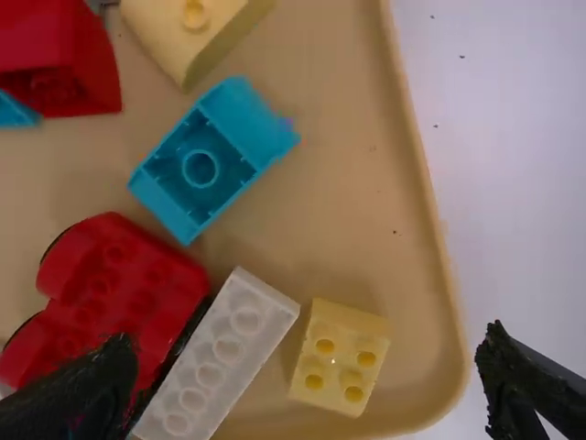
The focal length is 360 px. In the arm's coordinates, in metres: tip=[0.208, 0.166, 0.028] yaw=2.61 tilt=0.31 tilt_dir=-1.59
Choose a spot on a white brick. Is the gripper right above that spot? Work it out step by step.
White brick: pixel (215, 362)
Going straight down, the gripper lands at: (324, 277)
Gap right in the picture: about -0.045 m
Gap up in the picture: about -0.034 m
Picture right, in the arm's axes = (cos(yaw), sin(yaw)) = (cos(2.61), sin(2.61)) = (-0.862, 0.507)
Picture up, in the arm's axes = (-sin(yaw), cos(yaw)) = (-0.507, -0.862)
Move = gap right * picture right + gap up * picture up = -0.045 * (-0.862, 0.507) + (-0.034) * (-0.507, -0.862) = (0.056, 0.006) m
Goal = tip + move = (0.208, 0.166) + (0.056, 0.006) = (0.264, 0.172) m
Distance to move = sqrt(0.056^2 + 0.006^2) = 0.056 m
Lined up (within 0.02 m)? 0.056 >= 0.02, so no
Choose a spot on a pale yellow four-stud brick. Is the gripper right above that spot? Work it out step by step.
Pale yellow four-stud brick: pixel (341, 358)
Going straight down, the gripper lands at: (324, 277)
Gap right in the picture: about 0.008 m
Gap up in the picture: about -0.028 m
Picture right, in the arm's axes = (cos(yaw), sin(yaw)) = (cos(2.61), sin(2.61)) = (-0.862, 0.507)
Picture up, in the arm's axes = (-sin(yaw), cos(yaw)) = (-0.507, -0.862)
Move = gap right * picture right + gap up * picture up = 0.008 * (-0.862, 0.507) + (-0.028) * (-0.507, -0.862) = (0.007, 0.028) m
Goal = tip + move = (0.208, 0.166) + (0.007, 0.028) = (0.215, 0.194) m
Distance to move = sqrt(0.007^2 + 0.028^2) = 0.029 m
Lined up (within 0.02 m)? 0.029 >= 0.02, so no
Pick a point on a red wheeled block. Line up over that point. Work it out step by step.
Red wheeled block: pixel (111, 285)
Going straight down, the gripper lands at: (324, 277)
Gap right in the picture: about -0.082 m
Gap up in the picture: about 0.003 m
Picture right, in the arm's axes = (cos(yaw), sin(yaw)) = (cos(2.61), sin(2.61)) = (-0.862, 0.507)
Picture up, in the arm's axes = (-sin(yaw), cos(yaw)) = (-0.507, -0.862)
Move = gap right * picture right + gap up * picture up = -0.082 * (-0.862, 0.507) + 0.003 * (-0.507, -0.862) = (0.069, -0.044) m
Goal = tip + move = (0.208, 0.166) + (0.069, -0.044) = (0.277, 0.122) m
Distance to move = sqrt(0.069^2 + (-0.044)^2) = 0.082 m
Lined up before moving (within 0.02 m)? 0.082 >= 0.02, so no
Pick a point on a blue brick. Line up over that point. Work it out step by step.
Blue brick: pixel (215, 156)
Going straight down, the gripper lands at: (324, 277)
Gap right in the picture: about -0.036 m
Gap up in the picture: about 0.052 m
Picture right, in the arm's axes = (cos(yaw), sin(yaw)) = (cos(2.61), sin(2.61)) = (-0.862, 0.507)
Picture up, in the arm's axes = (-sin(yaw), cos(yaw)) = (-0.507, -0.862)
Move = gap right * picture right + gap up * picture up = -0.036 * (-0.862, 0.507) + 0.052 * (-0.507, -0.862) = (0.005, -0.063) m
Goal = tip + move = (0.208, 0.166) + (0.005, -0.063) = (0.213, 0.103) m
Distance to move = sqrt(0.005^2 + (-0.063)^2) = 0.063 m
Lined up before moving (within 0.02 m)? 0.063 >= 0.02, so no
